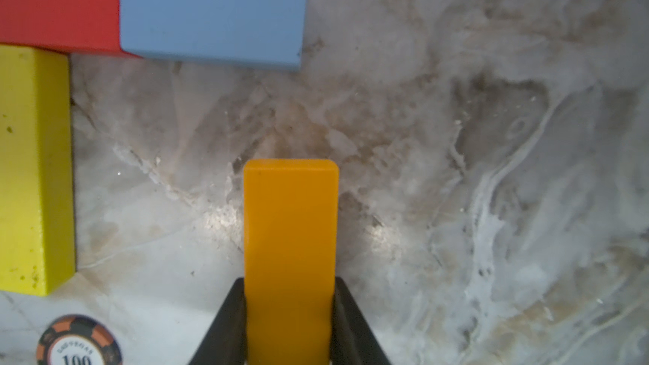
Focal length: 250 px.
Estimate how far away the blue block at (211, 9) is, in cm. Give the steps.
True size: about 5.9 cm
Endpoints: (120, 3), (304, 17)
Size in the image = sqrt((304 - 120)^2 + (17 - 3)^2) = 185 px
Depth = focal length * true size / size in the image = 250 * 5.9 / 185 = 8.0 cm
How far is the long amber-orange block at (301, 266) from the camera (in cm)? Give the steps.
True size: about 2.8 cm
Endpoints: (244, 266), (334, 266)
Size in the image = 334 - 244 = 90 px
Depth = focal length * true size / size in the image = 250 * 2.8 / 90 = 7.8 cm
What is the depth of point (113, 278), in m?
0.113
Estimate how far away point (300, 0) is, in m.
0.078
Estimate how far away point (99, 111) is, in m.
0.103
